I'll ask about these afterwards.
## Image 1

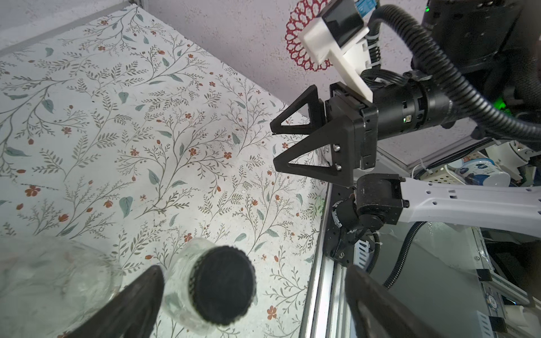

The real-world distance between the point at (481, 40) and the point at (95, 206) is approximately 479 mm.
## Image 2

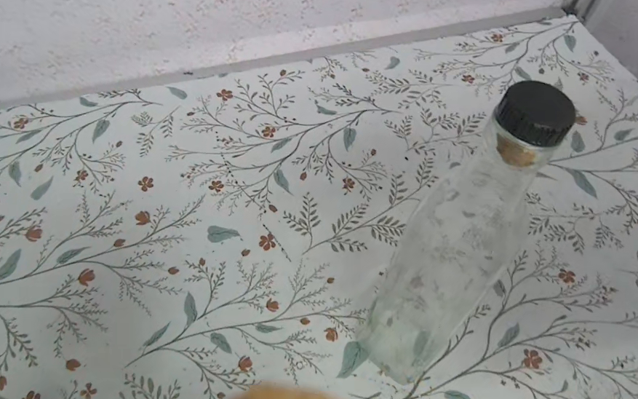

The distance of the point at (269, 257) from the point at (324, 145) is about 141 mm.
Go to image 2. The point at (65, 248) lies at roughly 446 mm from the camera.
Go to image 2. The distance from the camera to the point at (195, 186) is 497 mm.
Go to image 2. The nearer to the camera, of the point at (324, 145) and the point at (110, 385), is the point at (110, 385).
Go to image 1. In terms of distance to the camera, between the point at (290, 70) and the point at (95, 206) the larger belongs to the point at (290, 70).
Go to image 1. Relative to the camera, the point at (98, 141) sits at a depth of 341 mm.
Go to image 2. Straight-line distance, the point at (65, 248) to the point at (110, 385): 135 mm.
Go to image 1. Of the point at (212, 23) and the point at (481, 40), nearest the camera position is the point at (481, 40).
